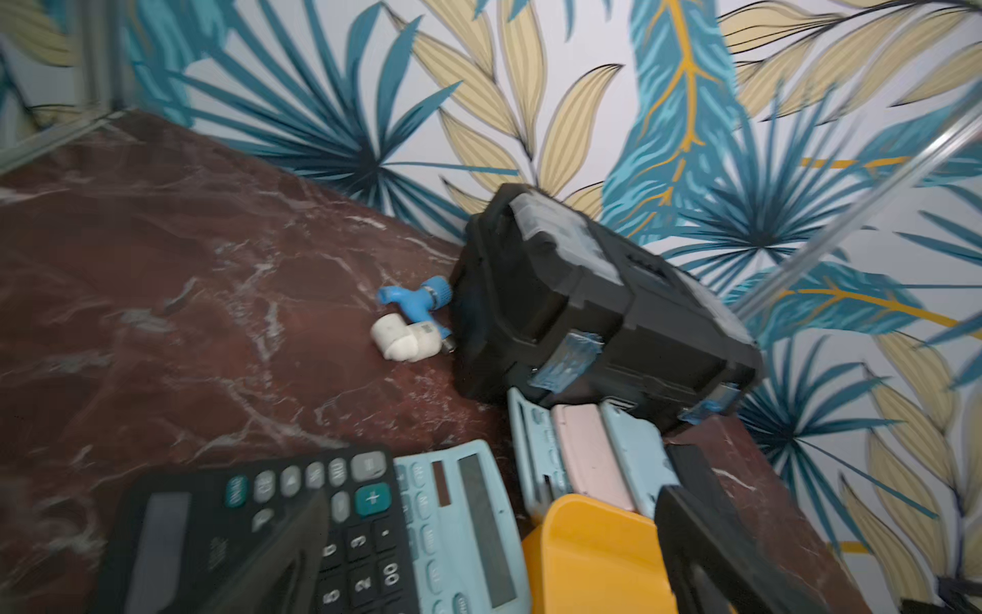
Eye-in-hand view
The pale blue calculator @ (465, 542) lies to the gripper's left.
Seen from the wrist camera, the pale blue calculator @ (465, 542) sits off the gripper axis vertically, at 7.1 inches down.
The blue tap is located 13.1 inches from the end effector's fingertips.
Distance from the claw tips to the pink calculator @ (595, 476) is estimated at 12.1 inches.
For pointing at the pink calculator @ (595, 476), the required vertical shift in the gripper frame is down.
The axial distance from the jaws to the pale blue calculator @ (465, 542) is 3.7 inches.
